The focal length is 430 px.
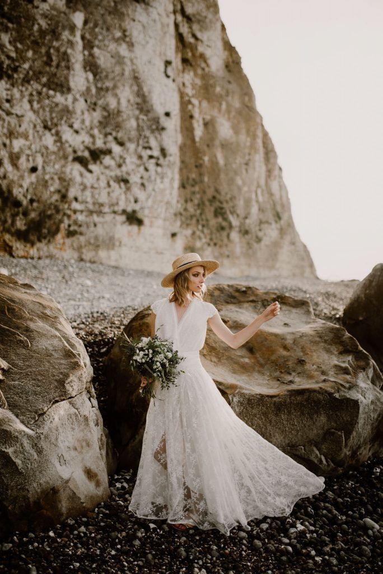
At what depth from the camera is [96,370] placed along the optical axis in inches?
237

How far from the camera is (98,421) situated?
4727mm

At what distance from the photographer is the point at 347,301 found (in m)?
10.3

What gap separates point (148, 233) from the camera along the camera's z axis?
1523cm

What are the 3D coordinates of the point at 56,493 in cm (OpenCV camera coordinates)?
(-119, 182, 384)

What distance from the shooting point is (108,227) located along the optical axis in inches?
560

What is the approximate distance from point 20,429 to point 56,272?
26.8 ft

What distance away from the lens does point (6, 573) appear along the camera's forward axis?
318cm

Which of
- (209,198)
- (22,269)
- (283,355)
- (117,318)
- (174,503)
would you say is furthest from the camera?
(209,198)

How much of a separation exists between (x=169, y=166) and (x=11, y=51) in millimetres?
5991

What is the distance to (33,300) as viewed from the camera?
4.97 meters

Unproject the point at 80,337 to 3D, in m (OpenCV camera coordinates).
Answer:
(-1.68, 0.76, 6.60)

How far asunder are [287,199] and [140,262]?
9.32m

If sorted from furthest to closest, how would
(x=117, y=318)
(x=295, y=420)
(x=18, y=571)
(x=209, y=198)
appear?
1. (x=209, y=198)
2. (x=117, y=318)
3. (x=295, y=420)
4. (x=18, y=571)

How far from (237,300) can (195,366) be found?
9.09ft

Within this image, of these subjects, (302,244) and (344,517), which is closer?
(344,517)

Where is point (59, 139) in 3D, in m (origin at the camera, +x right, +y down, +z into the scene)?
(-4.02, -4.50, 13.23)

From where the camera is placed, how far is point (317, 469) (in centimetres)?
499

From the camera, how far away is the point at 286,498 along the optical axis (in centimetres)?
440

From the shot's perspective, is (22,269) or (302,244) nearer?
(22,269)

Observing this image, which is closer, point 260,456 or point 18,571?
point 18,571

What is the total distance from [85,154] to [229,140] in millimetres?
6979

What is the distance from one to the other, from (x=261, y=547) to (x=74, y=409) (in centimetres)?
214
